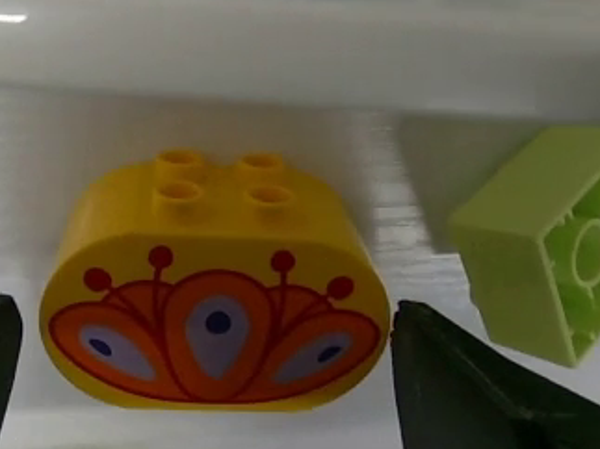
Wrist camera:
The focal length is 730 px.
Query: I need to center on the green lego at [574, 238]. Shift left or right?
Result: Right
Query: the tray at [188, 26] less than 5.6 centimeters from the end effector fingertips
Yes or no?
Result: No
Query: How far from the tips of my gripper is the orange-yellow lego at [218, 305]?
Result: About 0.9 inches
